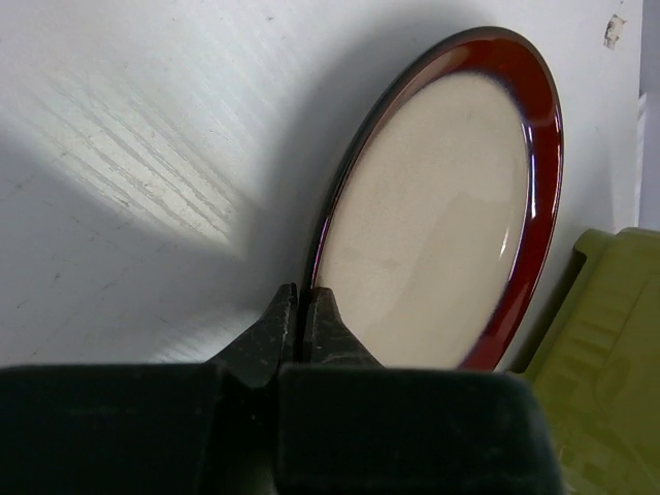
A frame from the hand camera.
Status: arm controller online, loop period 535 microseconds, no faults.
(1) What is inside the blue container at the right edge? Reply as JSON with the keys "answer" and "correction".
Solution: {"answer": null, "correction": "The container-like object at the right edge is olive green, not blue, and its contents can't be seen."}
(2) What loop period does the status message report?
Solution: The reported loop period is 535 microseconds.
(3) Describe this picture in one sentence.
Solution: A black gripper is at the near edge of a cream plate with a dark red rim, on a scuffed white surface with a green object to the right.
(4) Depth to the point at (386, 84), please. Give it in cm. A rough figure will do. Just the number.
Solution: 16
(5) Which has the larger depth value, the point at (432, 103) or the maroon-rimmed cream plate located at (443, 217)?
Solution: maroon-rimmed cream plate located at (443, 217)
